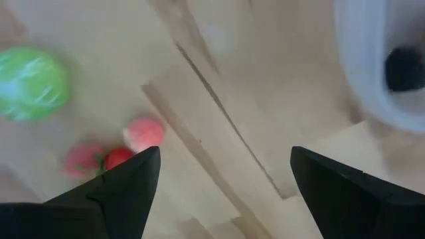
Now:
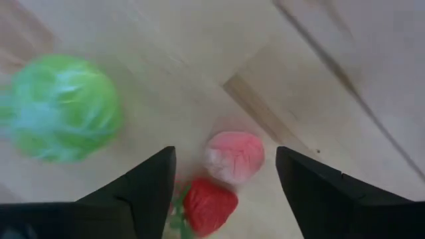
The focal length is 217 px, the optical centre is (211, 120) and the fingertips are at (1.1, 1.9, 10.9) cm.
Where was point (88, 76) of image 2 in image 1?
[45, 68]
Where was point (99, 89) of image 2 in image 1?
[51, 77]
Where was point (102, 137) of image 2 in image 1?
[51, 107]
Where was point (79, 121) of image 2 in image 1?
[35, 95]
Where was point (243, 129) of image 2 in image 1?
[151, 118]
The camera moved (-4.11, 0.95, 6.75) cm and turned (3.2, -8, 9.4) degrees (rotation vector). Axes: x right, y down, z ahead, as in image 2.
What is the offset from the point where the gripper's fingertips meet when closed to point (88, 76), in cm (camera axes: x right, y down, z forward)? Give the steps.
Same point in image 1: (45, 68)
Lens distortion: small
Corrected for the turn = (45, 68) rotated by (-3.2, 8, -9.4) degrees = (85, 107)
Parallax in y = 107 - 76 = 31 px
Pixels from centre = 107 - 120 = -13 px
Depth = (focal length * move down - pixels from centre * move ahead) / parallax = (217 * 0.95 - (-13) * 6.75) / 31 = (206.15 - (-87.75)) / 31 = 293.9 / 31 = 9.5 cm
Right of the camera = (x - centre x) * depth / focal length = (88 - 211) * 9.5 / 217 = -5.4 cm
Down from the camera = (y - centre y) * depth / focal length = (76 - 120) * 9.5 / 217 = -1.9 cm
Offset = (right, down, depth) - fingertips = (-5.4, -1.9, 9.5) - (1.1, 1.9, 10.9) = (-6.5, -3.8, -1.4) cm
Is that point where the fingertips would close? no
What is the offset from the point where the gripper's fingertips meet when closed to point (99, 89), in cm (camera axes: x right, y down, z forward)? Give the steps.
Same point in image 1: (51, 77)
Lens distortion: small
Corrected for the turn = (51, 77) rotated by (-3.2, 8, -9.4) degrees = (91, 114)
Parallax in y = 114 - 89 = 25 px
Pixels from centre = 114 - 120 = -6 px
Depth = (focal length * move down - pixels from centre * move ahead) / parallax = (217 * 0.95 - (-6) * 6.75) / 25 = (206.15 - (-40.5)) / 25 = 246.65 / 25 = 9.9 cm
Right of the camera = (x - centre x) * depth / focal length = (99 - 211) * 9.9 / 217 = -5.1 cm
Down from the camera = (y - centre y) * depth / focal length = (89 - 120) * 9.9 / 217 = -1.4 cm
Offset = (right, down, depth) - fingertips = (-5.1, -1.4, 9.9) - (1.1, 1.9, 10.9) = (-6.2, -3.3, -1.0) cm
Is that point where the fingertips would close? no
